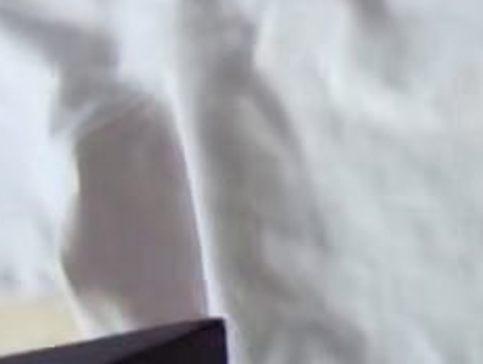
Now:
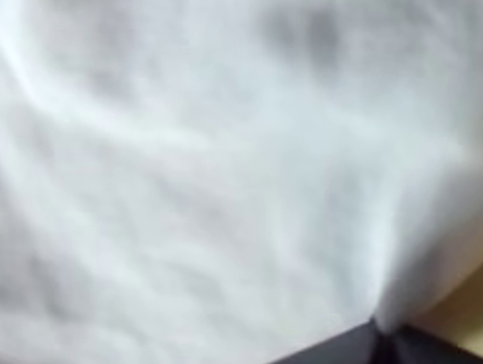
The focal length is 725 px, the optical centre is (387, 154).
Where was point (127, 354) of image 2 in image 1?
[362, 280]
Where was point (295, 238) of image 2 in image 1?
out of view
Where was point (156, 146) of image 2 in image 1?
[413, 117]
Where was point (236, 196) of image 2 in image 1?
[457, 149]
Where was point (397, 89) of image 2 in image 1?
out of view
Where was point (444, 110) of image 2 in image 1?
out of view
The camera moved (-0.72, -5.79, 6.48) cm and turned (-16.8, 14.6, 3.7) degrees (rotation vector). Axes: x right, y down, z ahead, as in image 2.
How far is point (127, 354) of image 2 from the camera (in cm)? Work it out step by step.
Same point in image 1: (362, 280)
Lens distortion: too large to triangulate
Estimated depth ≈ 11.7 cm
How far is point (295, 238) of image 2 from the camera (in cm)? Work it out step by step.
Same point in image 1: out of view, so can't triangulate
Estimated depth ≈ 10.3 cm
